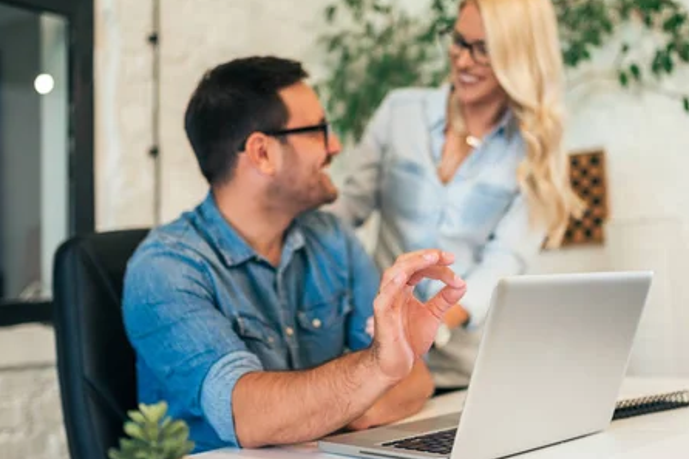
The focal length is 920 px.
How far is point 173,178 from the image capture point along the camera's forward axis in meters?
3.03

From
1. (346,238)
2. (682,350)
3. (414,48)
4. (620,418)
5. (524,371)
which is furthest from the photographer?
(414,48)

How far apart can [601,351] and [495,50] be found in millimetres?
1191

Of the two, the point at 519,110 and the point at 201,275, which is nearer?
the point at 201,275

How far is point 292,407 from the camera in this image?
1.35 meters

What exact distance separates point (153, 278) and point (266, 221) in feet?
1.04

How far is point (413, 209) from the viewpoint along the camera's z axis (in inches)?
96.8

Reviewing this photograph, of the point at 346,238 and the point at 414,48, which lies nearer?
the point at 346,238

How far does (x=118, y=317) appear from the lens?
166 centimetres

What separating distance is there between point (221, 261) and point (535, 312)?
74 centimetres

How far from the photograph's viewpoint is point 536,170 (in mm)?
2371

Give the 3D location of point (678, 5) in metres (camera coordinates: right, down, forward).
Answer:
(1.07, -0.72, 2.89)

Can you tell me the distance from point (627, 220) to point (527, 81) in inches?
38.4

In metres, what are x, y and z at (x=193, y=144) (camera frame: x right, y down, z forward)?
(-0.31, -0.17, 1.88)

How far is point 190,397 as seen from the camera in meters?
1.50

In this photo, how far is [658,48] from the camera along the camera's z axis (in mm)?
2974

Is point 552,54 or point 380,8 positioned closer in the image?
point 552,54

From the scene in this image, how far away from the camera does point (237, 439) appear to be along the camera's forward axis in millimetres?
1395

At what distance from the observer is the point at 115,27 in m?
2.85

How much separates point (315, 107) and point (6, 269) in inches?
47.4

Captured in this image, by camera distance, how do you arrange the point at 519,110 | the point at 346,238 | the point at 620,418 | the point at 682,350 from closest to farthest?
the point at 620,418 → the point at 346,238 → the point at 519,110 → the point at 682,350

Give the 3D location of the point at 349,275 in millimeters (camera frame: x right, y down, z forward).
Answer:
(12, 98, 1954)

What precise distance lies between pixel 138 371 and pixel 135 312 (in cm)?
14
